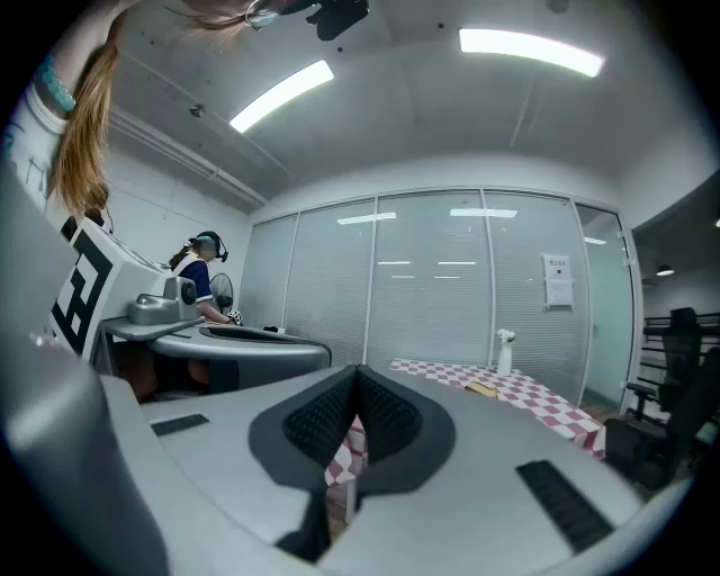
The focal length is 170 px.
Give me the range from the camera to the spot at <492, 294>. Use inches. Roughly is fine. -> 47 in
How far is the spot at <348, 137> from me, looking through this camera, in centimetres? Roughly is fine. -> 201 cm
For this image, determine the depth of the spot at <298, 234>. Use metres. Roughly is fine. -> 2.06 m
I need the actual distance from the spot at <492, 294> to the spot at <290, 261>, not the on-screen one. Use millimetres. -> 2167 mm
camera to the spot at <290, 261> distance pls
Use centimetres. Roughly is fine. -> 203 cm
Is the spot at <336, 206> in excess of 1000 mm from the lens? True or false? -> True
